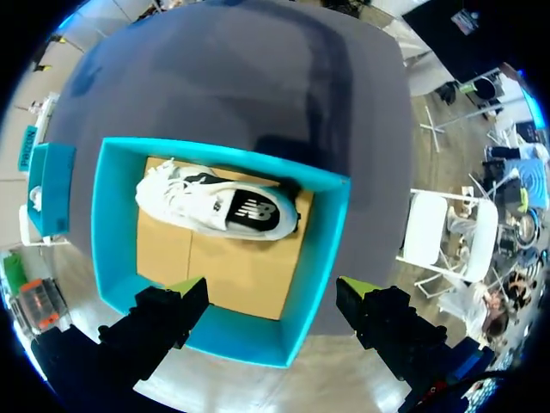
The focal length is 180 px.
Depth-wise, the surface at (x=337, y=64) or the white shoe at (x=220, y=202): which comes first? Looks like the white shoe at (x=220, y=202).
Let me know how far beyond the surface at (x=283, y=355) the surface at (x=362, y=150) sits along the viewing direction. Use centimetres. Just about 9.9cm.
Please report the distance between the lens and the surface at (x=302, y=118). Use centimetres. 32.4cm.
